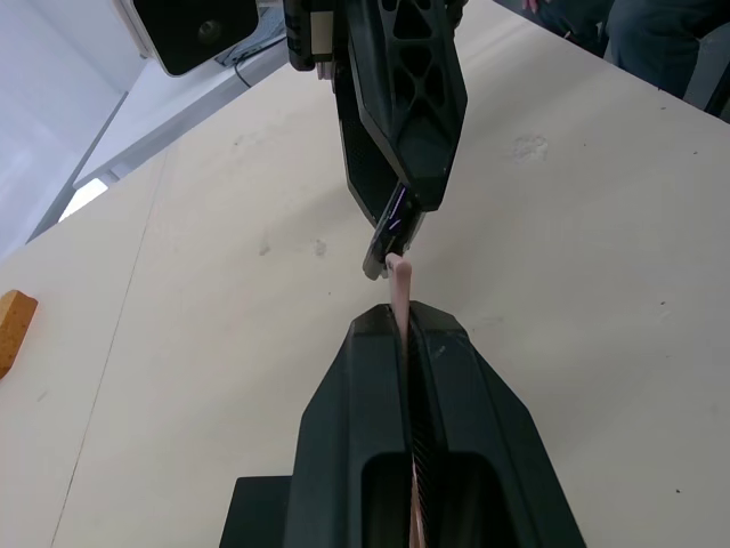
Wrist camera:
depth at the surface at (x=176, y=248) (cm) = 41
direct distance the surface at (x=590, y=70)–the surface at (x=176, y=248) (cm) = 36
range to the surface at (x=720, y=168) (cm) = 19
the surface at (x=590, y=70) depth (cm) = 27
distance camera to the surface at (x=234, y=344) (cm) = 28
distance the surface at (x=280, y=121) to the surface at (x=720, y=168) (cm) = 40
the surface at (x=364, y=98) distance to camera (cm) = 12
